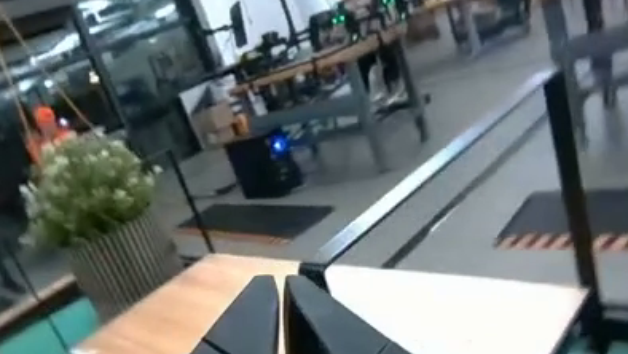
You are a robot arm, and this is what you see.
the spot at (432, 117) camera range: 3.95 metres.
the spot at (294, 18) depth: 4.27 metres.
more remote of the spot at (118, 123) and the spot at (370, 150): The spot at (118, 123).
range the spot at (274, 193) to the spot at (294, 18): 1.56 metres.
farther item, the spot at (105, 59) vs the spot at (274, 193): The spot at (105, 59).
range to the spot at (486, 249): 1.81 metres.
